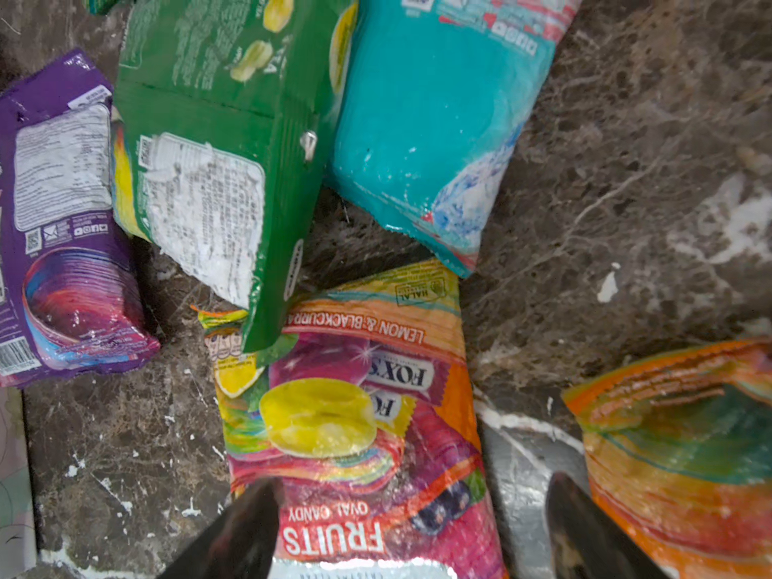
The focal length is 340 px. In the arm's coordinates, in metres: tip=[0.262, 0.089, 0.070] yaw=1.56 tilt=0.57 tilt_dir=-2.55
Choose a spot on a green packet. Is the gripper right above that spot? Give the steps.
Green packet: pixel (232, 70)
Spot straight below the gripper: (442, 438)
Gap right in the picture: about -0.069 m
Gap up in the picture: about 0.128 m
Picture right, in the arm's axes = (cos(yaw), sin(yaw)) = (cos(1.56), sin(1.56)) = (0.011, 1.000)
Picture up, in the arm's axes = (-sin(yaw), cos(yaw)) = (-1.000, 0.011)
Move = gap right * picture right + gap up * picture up = -0.069 * (0.011, 1.000) + 0.128 * (-1.000, 0.011) = (-0.129, -0.068) m
Target = tip + move = (0.262, 0.089) + (-0.129, -0.068) = (0.133, 0.021) m
Distance to move = sqrt((-0.129)^2 + (-0.068)^2) = 0.146 m
Lined up (within 0.02 m)? 0.146 >= 0.02, so no
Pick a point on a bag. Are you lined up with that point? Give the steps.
Bag: pixel (451, 61)
Spot straight below the gripper: (442, 438)
Gap right in the picture: about 0.007 m
Gap up in the picture: about 0.125 m
Picture right, in the arm's axes = (cos(yaw), sin(yaw)) = (cos(1.56), sin(1.56)) = (0.011, 1.000)
Picture up, in the arm's axes = (-sin(yaw), cos(yaw)) = (-1.000, 0.011)
Move = gap right * picture right + gap up * picture up = 0.007 * (0.011, 1.000) + 0.125 * (-1.000, 0.011) = (-0.125, 0.008) m
Target = tip + move = (0.262, 0.089) + (-0.125, 0.008) = (0.137, 0.097) m
Distance to move = sqrt((-0.125)^2 + 0.008^2) = 0.125 m
Lined up (within 0.02 m)? 0.125 >= 0.02, so no
